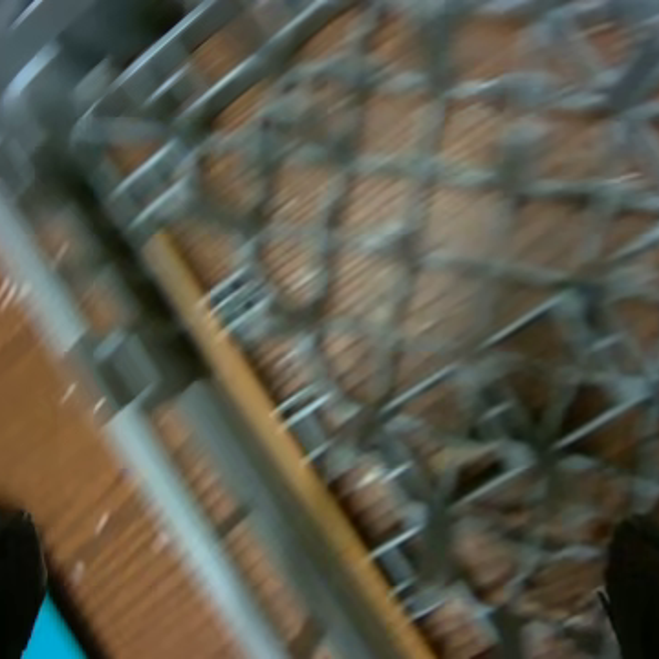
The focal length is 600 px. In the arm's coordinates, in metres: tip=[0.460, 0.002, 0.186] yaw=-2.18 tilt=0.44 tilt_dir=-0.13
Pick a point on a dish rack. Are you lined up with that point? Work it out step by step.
Dish rack: at (350, 218)
Spot straight below the gripper: (407, 388)
Error right in the picture ≈ -0.028 m
Error up in the picture ≈ 0.079 m
Picture right, in the arm's axes = (cos(yaw), sin(yaw)) = (cos(-2.18), sin(-2.18)) = (-0.572, -0.820)
Picture up, in the arm's axes = (-sin(yaw), cos(yaw)) = (0.820, -0.572)
Move = error right × picture right + error up × picture up = -0.028 × (-0.572, -0.820) + 0.079 × (0.820, -0.572) = (0.081, -0.022) m
Target = tip + move = (0.460, 0.002) + (0.081, -0.022) = (0.541, -0.020) m
Length of the move = √(0.081² + (-0.022)²) = 0.084 m
Lined up (within 0.02 m)? 0.084 ≥ 0.02, so no
